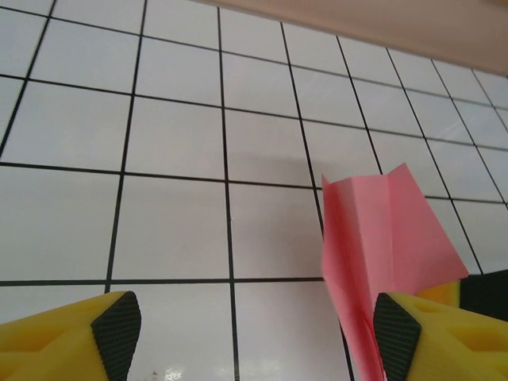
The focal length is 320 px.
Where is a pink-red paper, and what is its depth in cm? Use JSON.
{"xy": [386, 242], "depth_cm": 23.1}
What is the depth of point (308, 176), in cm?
35.5
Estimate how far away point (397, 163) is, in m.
0.410
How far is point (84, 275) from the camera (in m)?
0.242
